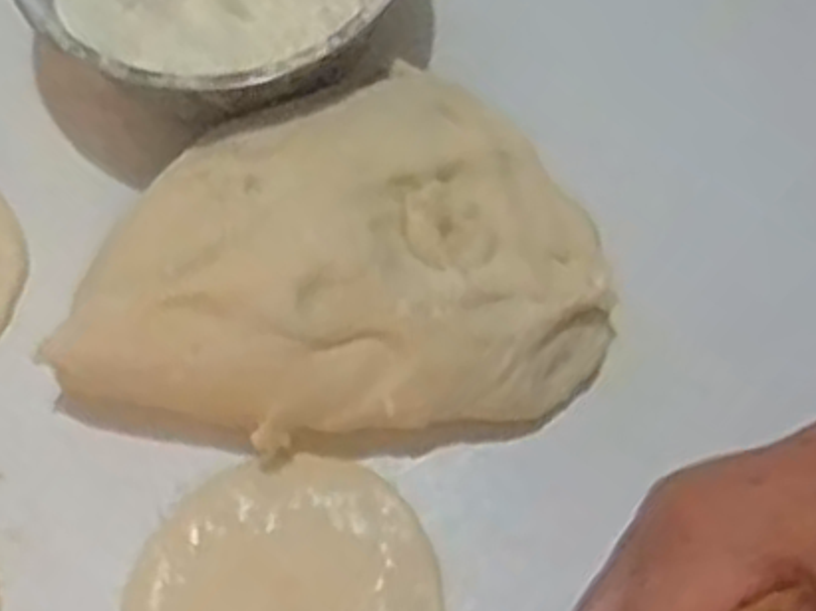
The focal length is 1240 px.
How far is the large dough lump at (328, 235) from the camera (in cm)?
57.5
